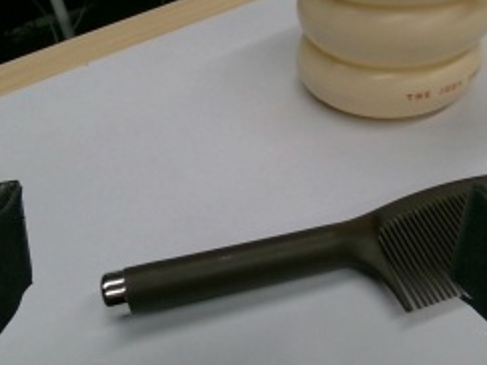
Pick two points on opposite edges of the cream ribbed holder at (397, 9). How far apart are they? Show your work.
True span ≈ 8.8 cm
Opposite edges: (303, 36), (483, 36)
Span in the image = 483 − 303 = 180 px
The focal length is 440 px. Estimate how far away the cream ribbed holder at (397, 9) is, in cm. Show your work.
Distance from the camera = focal length × true span / span in the image = 440 × 8.8 / 180 = 21.5 cm
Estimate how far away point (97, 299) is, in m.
0.187
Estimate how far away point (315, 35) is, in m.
0.233
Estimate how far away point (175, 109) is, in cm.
27.8
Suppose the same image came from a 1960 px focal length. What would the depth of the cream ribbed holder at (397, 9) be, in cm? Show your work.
Distance from the camera = focal length × true span / span in the image = 1960 × 8.8 / 180 = 95.8 cm
